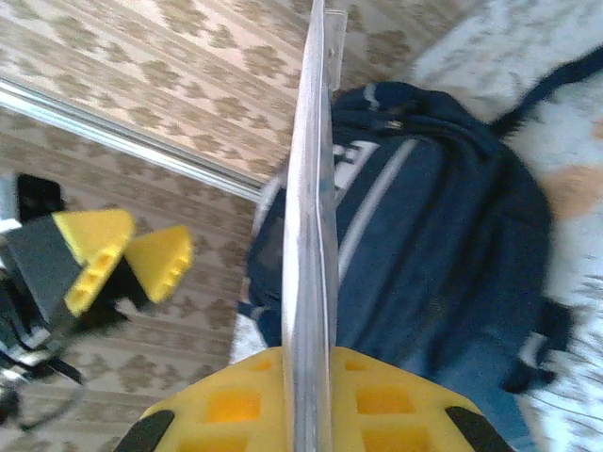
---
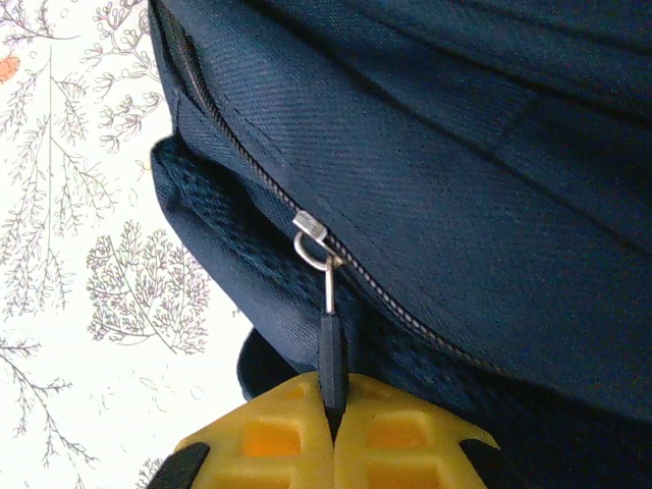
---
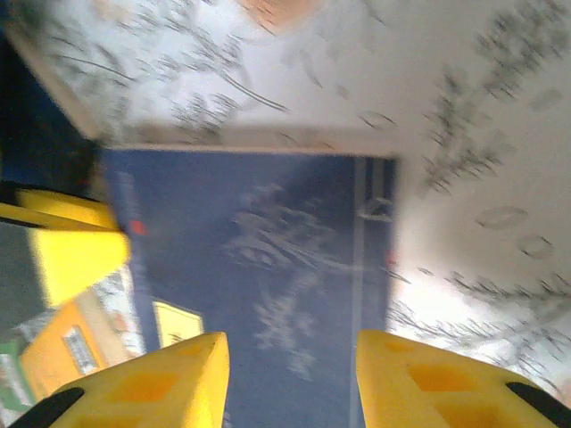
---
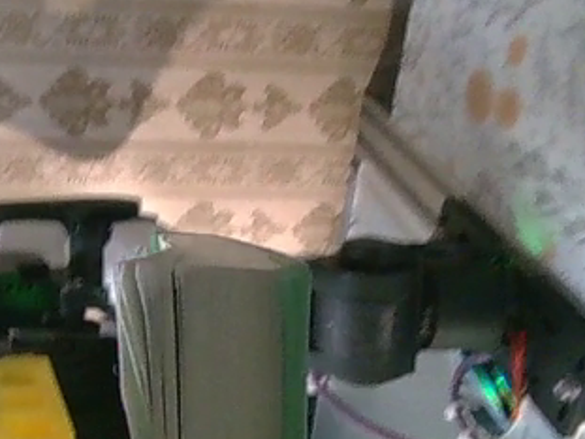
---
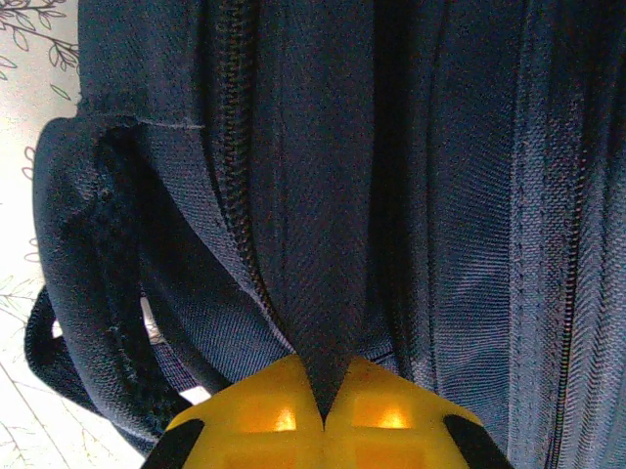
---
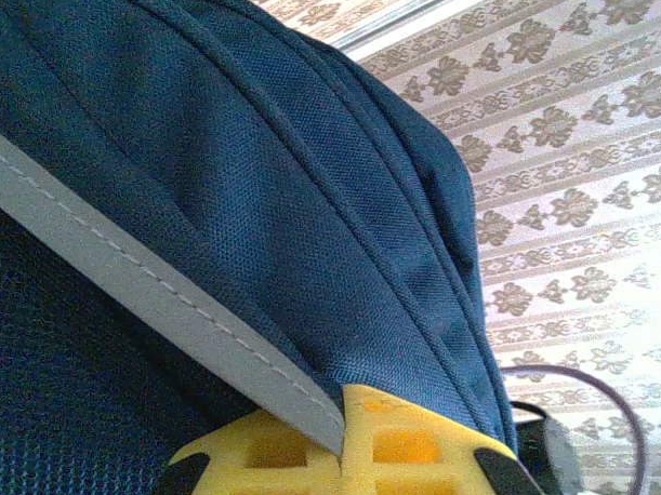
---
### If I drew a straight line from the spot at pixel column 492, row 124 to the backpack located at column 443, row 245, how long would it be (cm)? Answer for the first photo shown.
15.7 cm

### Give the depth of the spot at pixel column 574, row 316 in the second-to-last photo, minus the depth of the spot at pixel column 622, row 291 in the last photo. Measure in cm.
-61.1 cm

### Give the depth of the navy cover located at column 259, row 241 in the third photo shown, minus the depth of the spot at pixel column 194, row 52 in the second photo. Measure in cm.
3.8 cm

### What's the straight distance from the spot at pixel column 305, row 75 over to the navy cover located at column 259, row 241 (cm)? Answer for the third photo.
6.2 cm

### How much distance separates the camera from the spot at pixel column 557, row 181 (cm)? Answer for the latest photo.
70.6 cm

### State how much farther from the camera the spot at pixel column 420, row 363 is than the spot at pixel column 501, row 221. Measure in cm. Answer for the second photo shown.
2.3 cm

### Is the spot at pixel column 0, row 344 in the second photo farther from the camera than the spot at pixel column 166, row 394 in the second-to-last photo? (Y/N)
Y

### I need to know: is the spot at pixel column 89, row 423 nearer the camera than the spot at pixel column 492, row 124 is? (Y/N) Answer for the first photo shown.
N

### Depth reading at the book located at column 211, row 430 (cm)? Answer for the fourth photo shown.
6.8 cm

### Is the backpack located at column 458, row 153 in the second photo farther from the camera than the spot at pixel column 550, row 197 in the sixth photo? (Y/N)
N

